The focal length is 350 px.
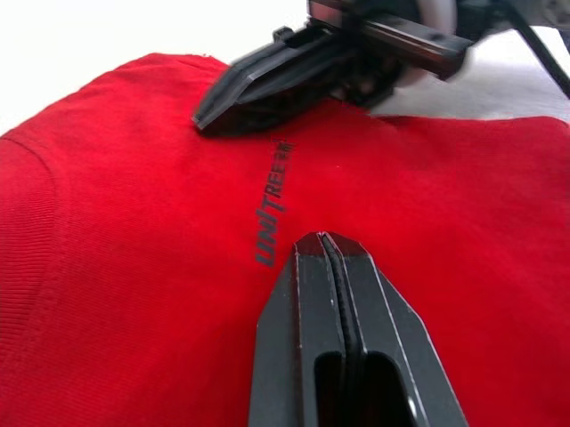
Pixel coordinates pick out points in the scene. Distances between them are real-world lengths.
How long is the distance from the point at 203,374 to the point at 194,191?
0.198 ft

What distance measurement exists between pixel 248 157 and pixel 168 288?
0.062 m

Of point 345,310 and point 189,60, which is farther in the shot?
point 189,60

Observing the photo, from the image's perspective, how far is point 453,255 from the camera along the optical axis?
0.324ft

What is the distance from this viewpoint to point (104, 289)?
8.8 cm

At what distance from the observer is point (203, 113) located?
14.0 cm

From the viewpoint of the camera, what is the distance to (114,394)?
0.242 feet

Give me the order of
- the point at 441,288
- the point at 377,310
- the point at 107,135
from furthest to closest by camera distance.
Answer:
the point at 107,135, the point at 441,288, the point at 377,310

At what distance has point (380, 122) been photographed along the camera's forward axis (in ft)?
0.467

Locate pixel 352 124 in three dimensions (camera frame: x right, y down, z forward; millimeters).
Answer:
(27, -36, 143)

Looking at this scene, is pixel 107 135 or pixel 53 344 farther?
pixel 107 135

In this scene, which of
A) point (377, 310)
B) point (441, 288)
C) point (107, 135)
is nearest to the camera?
point (377, 310)

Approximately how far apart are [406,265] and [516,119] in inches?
3.44

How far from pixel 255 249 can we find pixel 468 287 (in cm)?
5.9

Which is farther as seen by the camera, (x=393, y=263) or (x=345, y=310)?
(x=393, y=263)

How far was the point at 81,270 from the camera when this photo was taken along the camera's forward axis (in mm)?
90

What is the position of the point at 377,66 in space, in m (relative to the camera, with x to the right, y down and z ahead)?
(0.043, -0.069, 0.164)

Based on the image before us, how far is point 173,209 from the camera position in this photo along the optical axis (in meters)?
0.109

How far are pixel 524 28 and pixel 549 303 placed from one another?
0.139 meters

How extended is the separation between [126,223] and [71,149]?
4.9cm

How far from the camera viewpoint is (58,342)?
8.0 cm

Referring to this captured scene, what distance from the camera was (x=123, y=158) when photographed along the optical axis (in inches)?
4.93

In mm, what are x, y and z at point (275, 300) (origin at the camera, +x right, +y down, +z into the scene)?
(-2, 17, 67)
